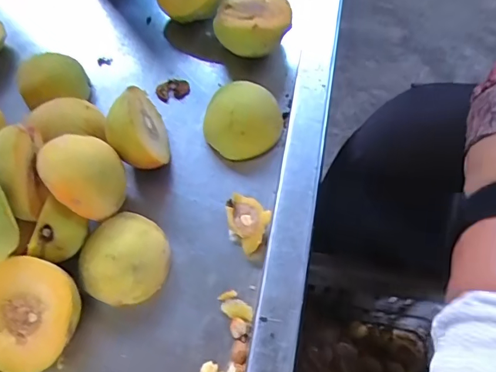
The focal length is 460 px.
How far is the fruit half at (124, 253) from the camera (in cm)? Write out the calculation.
Endpoints: (124, 211), (124, 305)
Actual span ≈ 6.5 cm
Span in pixels = 305 − 211 = 94 px
Depth = focal length × actual span / span in pixels = 460 × 6.5 / 94 = 31.8 cm
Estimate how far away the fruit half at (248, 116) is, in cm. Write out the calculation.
Endpoints: (203, 122), (283, 121)
Actual span ≈ 6.3 cm
Span in pixels = √((283 − 203)² + (122 − 121)²) = 80 px
Depth = focal length × actual span / span in pixels = 460 × 6.3 / 80 = 36.2 cm
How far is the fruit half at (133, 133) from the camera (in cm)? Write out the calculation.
Endpoints: (137, 87), (137, 168)
Actual span ≈ 6.1 cm
Span in pixels = 168 − 87 = 81 px
Depth = focal length × actual span / span in pixels = 460 × 6.1 / 81 = 34.6 cm
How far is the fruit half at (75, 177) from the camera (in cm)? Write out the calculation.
Endpoints: (38, 174), (126, 174)
Actual span ≈ 6.0 cm
Span in pixels = 126 − 38 = 88 px
Depth = focal length × actual span / span in pixels = 460 × 6.0 / 88 = 31.4 cm
